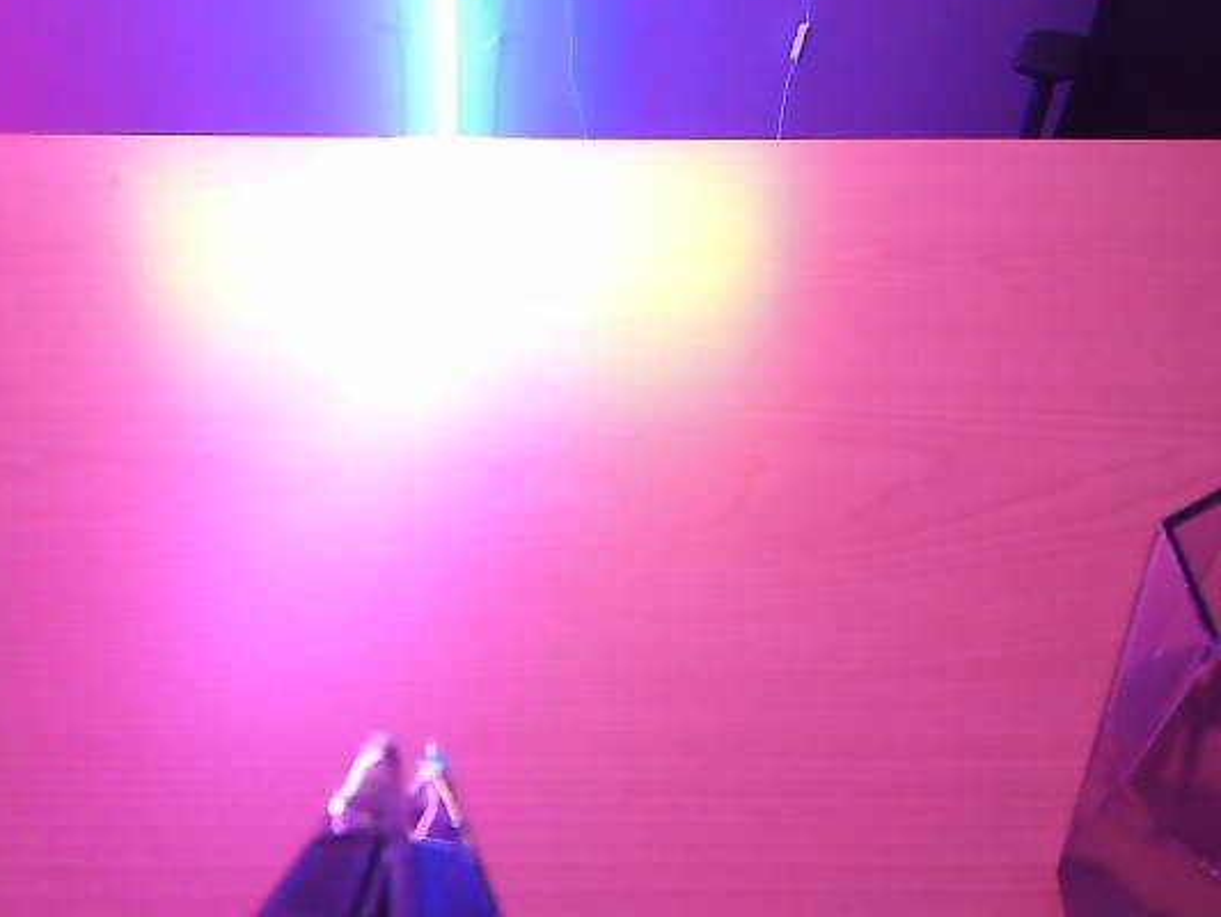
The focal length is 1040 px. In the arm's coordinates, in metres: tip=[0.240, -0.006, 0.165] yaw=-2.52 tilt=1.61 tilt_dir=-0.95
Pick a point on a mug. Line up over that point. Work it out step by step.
Mug: at (1158, 757)
Going straight down, the gripper lands: below the image
Error right in the image ≈ 0.128 m
Error up in the image ≈ 0.072 m
Image right, in the arm's axes = (cos(yaw), sin(yaw)) = (cos(-2.52), sin(-2.52)) = (-0.813, -0.582)
Image up, in the arm's axes = (-sin(yaw), cos(yaw)) = (0.582, -0.813)
Move = error right × image right + error up × image up = 0.128 × (-0.813, -0.582) + 0.072 × (0.582, -0.813) = (-0.062, -0.133) m
Target = tip + move = (0.240, -0.006) + (-0.062, -0.133) = (0.178, -0.139) m
Distance to move = √((-0.062)² + (-0.133)²) = 0.147 m
Lined up before the move (within 0.02 m)? 0.147 ≥ 0.02, so no
